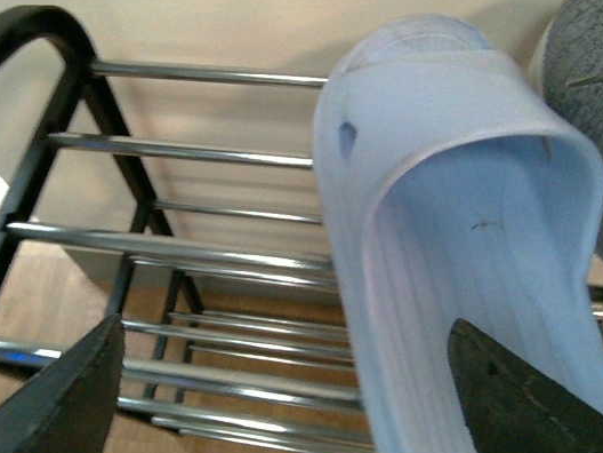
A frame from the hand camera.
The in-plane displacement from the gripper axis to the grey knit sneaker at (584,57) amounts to 0.131 m right and 0.037 m up.
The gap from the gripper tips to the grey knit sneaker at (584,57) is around 0.184 m.
